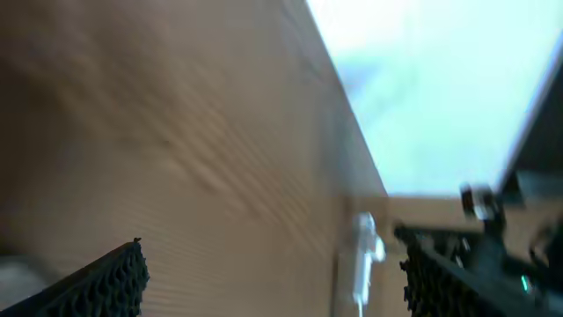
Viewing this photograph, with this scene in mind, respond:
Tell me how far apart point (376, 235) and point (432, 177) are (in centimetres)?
39.3

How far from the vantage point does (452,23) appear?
0.44 metres

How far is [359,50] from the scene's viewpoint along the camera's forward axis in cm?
52.7

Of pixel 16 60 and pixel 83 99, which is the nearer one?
pixel 16 60

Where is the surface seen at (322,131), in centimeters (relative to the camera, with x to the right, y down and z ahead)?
(6.8, -4.9, 51.1)

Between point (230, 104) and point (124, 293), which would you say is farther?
point (230, 104)

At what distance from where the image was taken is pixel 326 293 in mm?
520

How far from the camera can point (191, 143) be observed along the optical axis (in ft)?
0.77

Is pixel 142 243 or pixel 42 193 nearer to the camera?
pixel 42 193

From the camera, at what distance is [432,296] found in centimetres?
8.6

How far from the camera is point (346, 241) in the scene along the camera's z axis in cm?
63.2

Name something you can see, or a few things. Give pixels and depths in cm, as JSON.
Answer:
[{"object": "pale wall", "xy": [432, 79], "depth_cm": 55.8}]

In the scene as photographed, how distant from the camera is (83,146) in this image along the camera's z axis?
162 millimetres

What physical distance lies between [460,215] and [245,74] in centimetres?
101.7

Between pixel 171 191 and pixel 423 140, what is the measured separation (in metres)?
0.71

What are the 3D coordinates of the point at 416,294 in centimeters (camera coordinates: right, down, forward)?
(4.7, 4.8, 10.0)

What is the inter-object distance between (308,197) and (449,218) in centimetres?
81.9

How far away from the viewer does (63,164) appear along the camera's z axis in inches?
6.02
